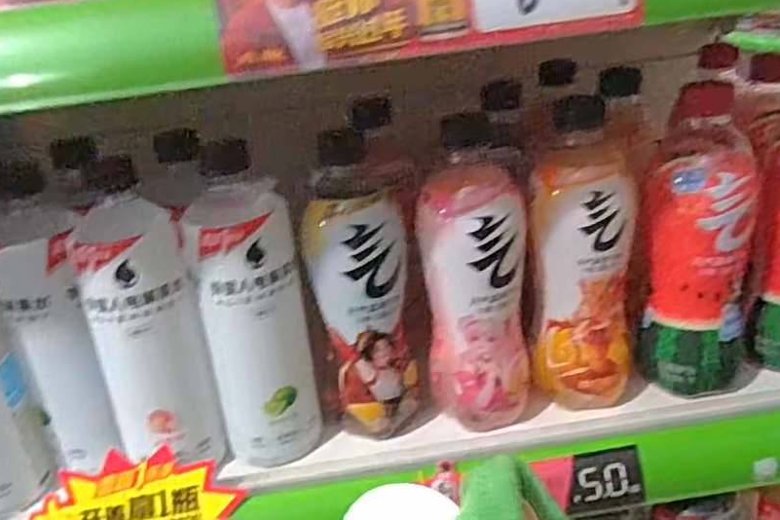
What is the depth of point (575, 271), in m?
0.395
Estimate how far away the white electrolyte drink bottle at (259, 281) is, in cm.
41.5
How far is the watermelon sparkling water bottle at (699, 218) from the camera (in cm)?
41.9
